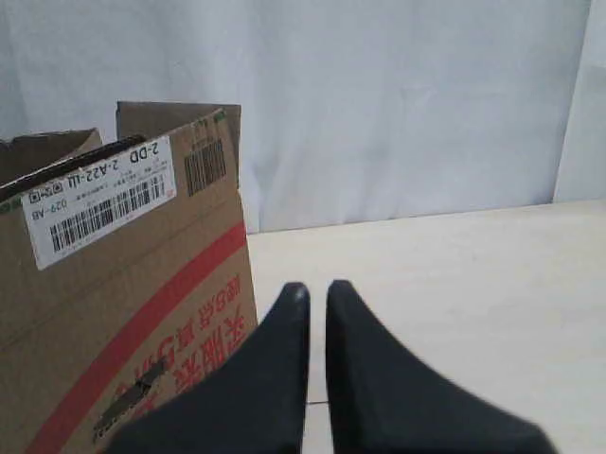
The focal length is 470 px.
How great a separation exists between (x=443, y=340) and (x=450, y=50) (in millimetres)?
388

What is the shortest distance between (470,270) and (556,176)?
0.844ft

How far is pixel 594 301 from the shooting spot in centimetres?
49.4

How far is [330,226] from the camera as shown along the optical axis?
733 millimetres

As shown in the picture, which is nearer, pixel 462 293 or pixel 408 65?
pixel 462 293

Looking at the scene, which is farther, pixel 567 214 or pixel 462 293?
pixel 567 214

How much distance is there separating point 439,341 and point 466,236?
0.233 metres

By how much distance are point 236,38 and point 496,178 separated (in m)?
0.430

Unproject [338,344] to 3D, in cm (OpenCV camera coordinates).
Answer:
(0.7, 2.7, 9.2)

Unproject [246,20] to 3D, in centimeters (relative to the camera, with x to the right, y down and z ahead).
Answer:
(-7.2, -24.5, 61.1)

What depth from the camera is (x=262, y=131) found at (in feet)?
2.207

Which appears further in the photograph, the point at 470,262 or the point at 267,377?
the point at 470,262

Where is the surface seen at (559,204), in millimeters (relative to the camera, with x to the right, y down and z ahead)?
(391, -6, 716)

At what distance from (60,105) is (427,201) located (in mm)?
549

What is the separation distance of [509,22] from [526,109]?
0.123 meters

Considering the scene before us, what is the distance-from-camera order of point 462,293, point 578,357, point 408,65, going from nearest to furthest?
point 578,357 < point 462,293 < point 408,65

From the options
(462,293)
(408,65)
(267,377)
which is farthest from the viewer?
(408,65)

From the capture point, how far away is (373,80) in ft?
2.120

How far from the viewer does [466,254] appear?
1.995 ft

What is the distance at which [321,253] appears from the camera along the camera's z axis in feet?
2.146

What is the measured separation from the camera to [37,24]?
23.95 inches

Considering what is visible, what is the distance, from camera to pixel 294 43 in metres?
0.624

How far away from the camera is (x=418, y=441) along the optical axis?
0.168 ft
